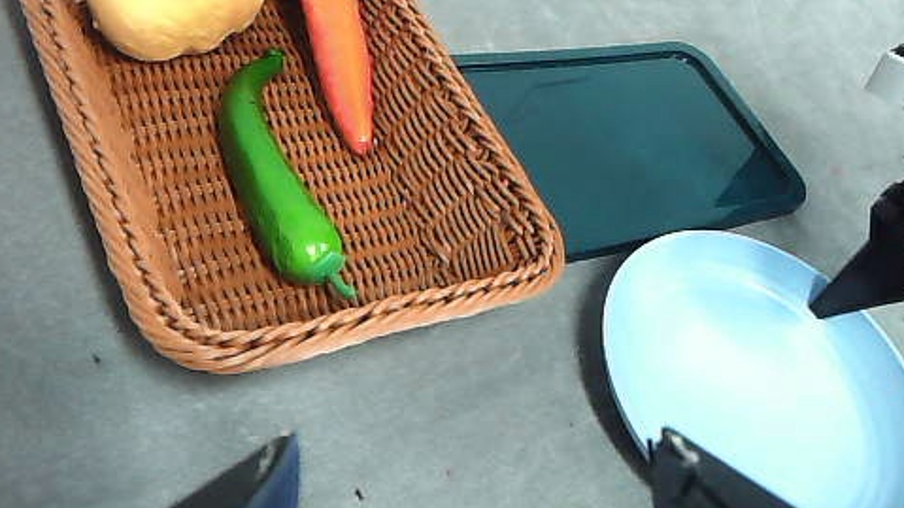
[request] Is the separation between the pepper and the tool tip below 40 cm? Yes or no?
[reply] Yes
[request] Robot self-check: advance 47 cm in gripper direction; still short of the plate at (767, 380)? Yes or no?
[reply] No
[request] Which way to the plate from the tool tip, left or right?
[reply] right
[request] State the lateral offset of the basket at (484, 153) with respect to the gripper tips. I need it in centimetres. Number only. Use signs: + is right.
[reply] +0.3
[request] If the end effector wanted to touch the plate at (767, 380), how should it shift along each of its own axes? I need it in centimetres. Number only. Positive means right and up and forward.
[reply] +16.2, -14.7, +31.8
